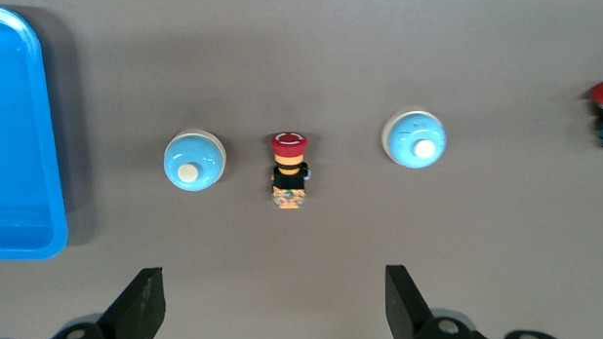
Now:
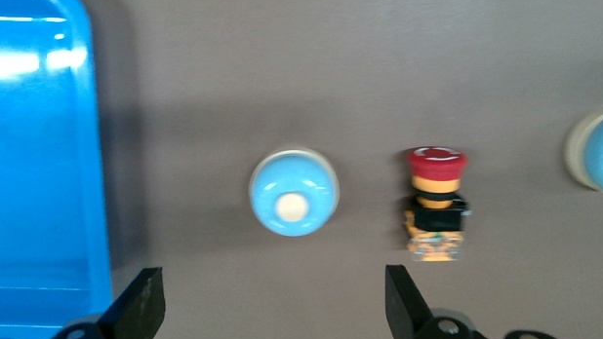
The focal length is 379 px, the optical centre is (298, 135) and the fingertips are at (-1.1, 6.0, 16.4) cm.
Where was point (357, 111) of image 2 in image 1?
[238, 107]
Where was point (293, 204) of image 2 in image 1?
[190, 170]
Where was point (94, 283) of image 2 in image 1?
[54, 223]
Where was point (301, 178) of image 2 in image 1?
[197, 153]
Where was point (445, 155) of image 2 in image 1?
[294, 140]
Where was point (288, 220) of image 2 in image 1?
[187, 180]
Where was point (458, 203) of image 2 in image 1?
[303, 170]
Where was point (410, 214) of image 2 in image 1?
[273, 177]
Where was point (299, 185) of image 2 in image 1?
[196, 158]
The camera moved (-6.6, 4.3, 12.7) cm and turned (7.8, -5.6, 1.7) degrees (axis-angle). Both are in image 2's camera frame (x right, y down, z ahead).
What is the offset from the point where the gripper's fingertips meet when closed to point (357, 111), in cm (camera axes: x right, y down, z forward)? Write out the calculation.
Same point in image 1: (238, 107)
Lens distortion: small
Without the rotation = (238, 107) rotated by (-7.8, 5.6, -1.7) degrees = (276, 160)
Disparity in x = 276 - 357 = -81 px
Pixels from centre = 276 - 298 = -22 px
Depth = (focal length · move right - pixels from centre · move ahead) / disparity = (379 · (-6.6) - (-22) · 12.7) / (-81) = (-2501.4 - (-279.4)) / (-81) = -2222 / (-81) = 27.4 cm
Right of the camera = (x - centre x) · depth / focal length = (357 - 298) · 27.4 / 379 = 4.3 cm
Down from the camera = (y - centre y) · depth / focal length = (111 - 135) · 27.4 / 379 = -1.7 cm
From the fingertips = (right, down, depth) - fingertips = (4.3, -1.7, 27.4) - (-1.1, 6.0, 16.4) = (5.4, -7.7, 11.0) cm
Between the fingers? no
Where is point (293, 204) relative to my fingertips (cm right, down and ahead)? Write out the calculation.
Same point in image 1: (190, 170)
Lens distortion: small
Without the rotation = (190, 170) rotated by (-7.8, 5.6, -1.7) degrees = (229, 224)
Disparity in x = 229 - 293 = -64 px
Pixels from centre = 229 - 298 = -69 px
Depth = (focal length · move right - pixels from centre · move ahead) / disparity = (379 · (-6.6) - (-69) · 12.7) / (-64) = (-2501.4 - (-876.3)) / (-64) = -1625.1 / (-64) = 25.4 cm
Right of the camera = (x - centre x) · depth / focal length = (293 - 298) · 25.4 / 379 = -0.3 cm
Down from the camera = (y - centre y) · depth / focal length = (204 - 135) · 25.4 / 379 = 4.6 cm
From the fingertips = (right, down, depth) - fingertips = (-0.3, 4.6, 25.4) - (-1.1, 6.0, 16.4) = (0.8, -1.4, 9.0) cm
Between the fingers? no
